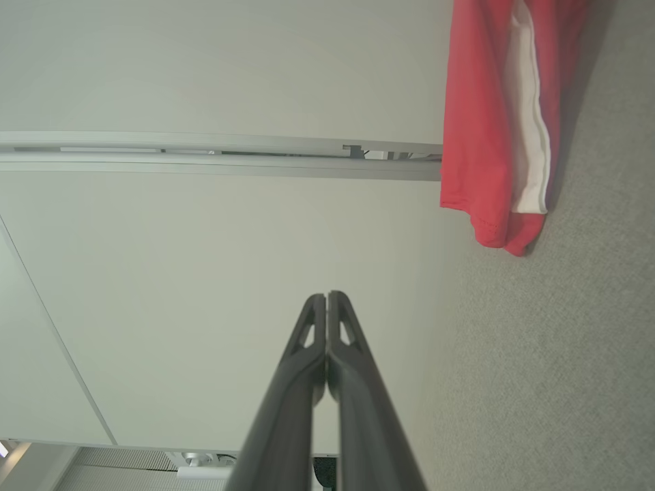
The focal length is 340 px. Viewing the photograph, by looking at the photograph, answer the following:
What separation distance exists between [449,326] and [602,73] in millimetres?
288

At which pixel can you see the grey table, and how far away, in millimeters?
(637, 340), 146 millimeters

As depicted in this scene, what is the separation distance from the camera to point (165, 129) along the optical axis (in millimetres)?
652

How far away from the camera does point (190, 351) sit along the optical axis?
857mm

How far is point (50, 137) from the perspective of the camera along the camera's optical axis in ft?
2.101

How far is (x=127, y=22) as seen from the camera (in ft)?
1.881

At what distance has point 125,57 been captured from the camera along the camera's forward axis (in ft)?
1.960

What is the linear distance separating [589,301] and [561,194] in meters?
0.067

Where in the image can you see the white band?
(529, 123)

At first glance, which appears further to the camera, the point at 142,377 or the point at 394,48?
the point at 142,377

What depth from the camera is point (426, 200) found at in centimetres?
68.4

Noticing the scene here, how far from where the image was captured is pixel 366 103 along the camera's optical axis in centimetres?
62.3

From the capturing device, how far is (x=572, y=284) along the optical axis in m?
0.189

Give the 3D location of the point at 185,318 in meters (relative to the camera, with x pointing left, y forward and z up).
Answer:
(0.352, 0.814, -0.179)

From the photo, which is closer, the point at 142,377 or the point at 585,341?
the point at 585,341

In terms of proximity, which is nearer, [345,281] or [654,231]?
[654,231]

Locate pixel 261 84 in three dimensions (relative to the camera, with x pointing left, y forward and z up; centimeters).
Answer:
(11.7, 61.6, 28.4)

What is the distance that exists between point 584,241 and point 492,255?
107mm

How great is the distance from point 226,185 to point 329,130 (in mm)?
233
